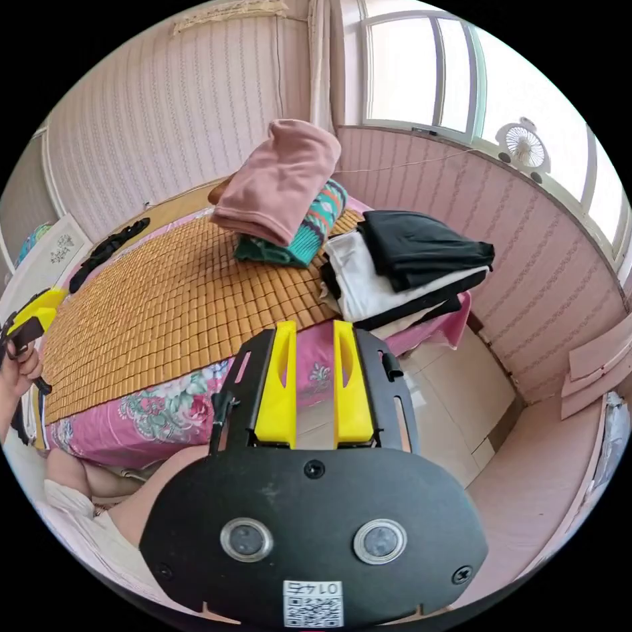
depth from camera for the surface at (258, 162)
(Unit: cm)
Around 24.9 centimetres.
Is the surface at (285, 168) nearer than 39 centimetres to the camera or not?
Yes.
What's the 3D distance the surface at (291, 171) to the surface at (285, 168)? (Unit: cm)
Around 1.1 centimetres.
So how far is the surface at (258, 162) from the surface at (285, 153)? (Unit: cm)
Around 4.9 centimetres.
